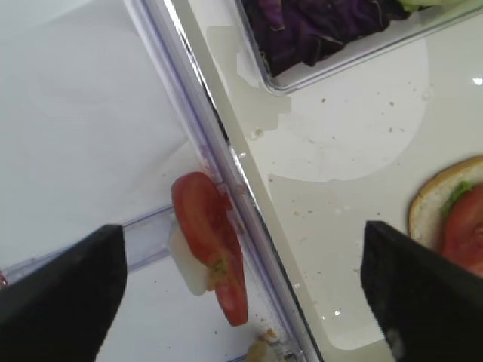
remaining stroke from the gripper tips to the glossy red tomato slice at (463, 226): 10.2 cm
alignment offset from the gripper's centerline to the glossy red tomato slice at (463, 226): right: 14.1 cm, down: 5.4 cm
